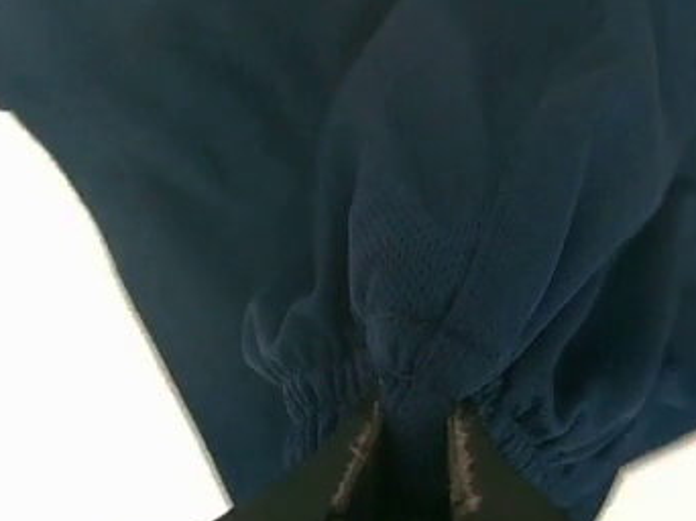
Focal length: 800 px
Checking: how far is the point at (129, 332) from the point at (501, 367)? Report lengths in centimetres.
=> Roughly 14 cm.
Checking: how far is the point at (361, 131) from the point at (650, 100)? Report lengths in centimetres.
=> Roughly 8 cm.
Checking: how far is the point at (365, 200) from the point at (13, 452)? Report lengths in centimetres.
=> Roughly 16 cm.
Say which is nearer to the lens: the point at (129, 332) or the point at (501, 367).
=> The point at (501, 367).
